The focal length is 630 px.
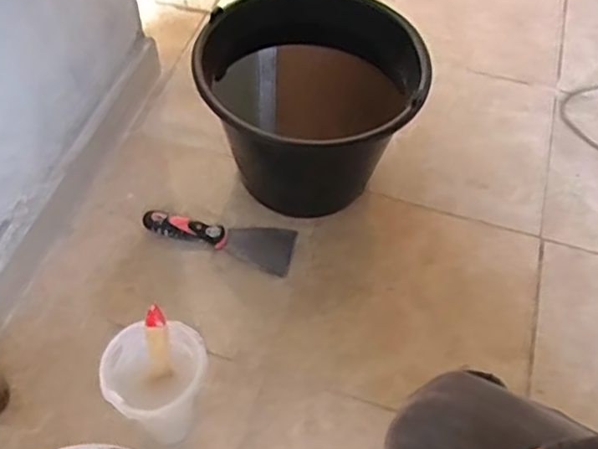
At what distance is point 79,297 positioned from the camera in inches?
29.56

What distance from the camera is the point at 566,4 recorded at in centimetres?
110.3

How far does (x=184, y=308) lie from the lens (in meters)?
0.743

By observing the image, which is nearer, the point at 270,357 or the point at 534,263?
the point at 270,357

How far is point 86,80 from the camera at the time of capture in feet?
2.616

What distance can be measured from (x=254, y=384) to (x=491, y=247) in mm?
362

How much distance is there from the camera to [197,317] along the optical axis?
73.9cm

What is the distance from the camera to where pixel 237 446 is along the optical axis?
2.180 ft

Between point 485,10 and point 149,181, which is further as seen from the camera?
point 485,10

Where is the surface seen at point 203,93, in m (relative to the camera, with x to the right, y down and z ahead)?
(-0.106, -0.144, 0.700)

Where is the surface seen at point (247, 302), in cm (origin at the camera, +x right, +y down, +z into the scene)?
(-6.2, 9.5, 75.8)

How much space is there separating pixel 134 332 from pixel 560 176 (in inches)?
25.00

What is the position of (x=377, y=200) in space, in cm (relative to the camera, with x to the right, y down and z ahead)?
(10.8, -3.2, 86.7)

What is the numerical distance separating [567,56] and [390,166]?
0.385 m

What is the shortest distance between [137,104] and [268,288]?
0.357 meters

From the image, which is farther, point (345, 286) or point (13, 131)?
point (345, 286)

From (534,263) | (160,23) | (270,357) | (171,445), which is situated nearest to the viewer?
(171,445)

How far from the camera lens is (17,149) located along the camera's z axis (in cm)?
69.8

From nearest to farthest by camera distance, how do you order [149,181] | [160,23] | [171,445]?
[171,445]
[149,181]
[160,23]

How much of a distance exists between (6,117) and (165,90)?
335 millimetres

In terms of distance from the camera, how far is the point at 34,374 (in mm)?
699

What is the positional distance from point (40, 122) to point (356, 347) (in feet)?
1.477

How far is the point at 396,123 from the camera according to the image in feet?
2.273
